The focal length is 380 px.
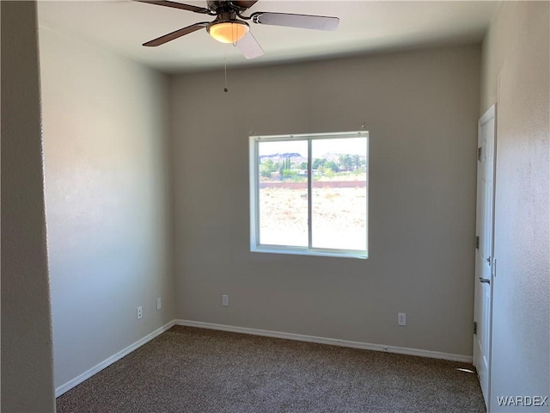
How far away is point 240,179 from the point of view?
3.90 m

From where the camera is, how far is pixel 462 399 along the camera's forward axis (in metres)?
2.71

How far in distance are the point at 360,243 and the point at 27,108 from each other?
331 cm

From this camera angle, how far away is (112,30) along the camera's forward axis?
2.80 metres

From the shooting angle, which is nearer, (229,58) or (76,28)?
(76,28)

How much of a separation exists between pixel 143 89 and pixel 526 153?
331 centimetres

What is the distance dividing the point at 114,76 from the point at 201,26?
1.65m

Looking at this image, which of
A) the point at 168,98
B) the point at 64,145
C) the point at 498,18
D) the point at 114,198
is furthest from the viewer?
the point at 168,98

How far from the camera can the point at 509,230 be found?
1900 mm

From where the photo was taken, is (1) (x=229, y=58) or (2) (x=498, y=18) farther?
(1) (x=229, y=58)

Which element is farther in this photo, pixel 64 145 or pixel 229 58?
pixel 229 58

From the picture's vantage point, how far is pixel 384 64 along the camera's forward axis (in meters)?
3.38

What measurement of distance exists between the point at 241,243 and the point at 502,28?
2.82m

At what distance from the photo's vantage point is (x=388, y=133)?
11.2 ft

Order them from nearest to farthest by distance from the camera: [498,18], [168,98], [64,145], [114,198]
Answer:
[498,18] → [64,145] → [114,198] → [168,98]

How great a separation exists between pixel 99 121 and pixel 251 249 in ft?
6.11

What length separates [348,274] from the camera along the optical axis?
3604 millimetres

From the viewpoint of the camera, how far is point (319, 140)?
3.72 m

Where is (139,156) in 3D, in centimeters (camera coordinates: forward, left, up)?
(369, 133, 49)

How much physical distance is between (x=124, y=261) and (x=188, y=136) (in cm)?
146

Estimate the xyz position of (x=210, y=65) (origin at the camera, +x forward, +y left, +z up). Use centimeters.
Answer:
(374, 64, 140)

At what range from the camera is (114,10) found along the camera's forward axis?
8.04ft

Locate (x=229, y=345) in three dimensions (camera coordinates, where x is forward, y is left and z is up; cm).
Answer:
(367, 44, -136)
